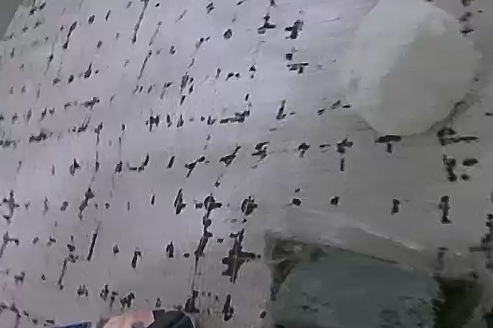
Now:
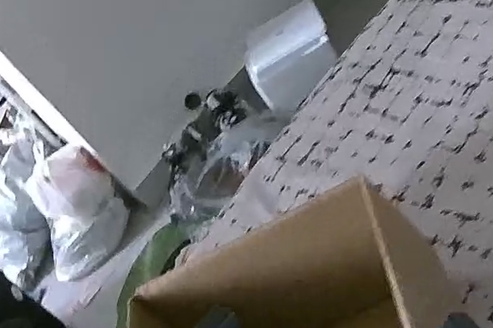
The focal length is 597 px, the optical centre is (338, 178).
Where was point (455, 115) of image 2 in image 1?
out of view
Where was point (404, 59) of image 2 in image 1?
out of view
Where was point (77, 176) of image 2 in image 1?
out of view
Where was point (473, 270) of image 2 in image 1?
out of view
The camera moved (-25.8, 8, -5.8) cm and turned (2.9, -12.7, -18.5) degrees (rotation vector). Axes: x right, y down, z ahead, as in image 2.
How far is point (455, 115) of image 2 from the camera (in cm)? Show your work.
Same point in image 1: out of view, so can't triangulate
Estimated depth ~ 41.7 cm
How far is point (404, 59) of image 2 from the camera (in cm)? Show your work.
Same point in image 1: out of view, so can't triangulate
Estimated depth ~ 47.5 cm
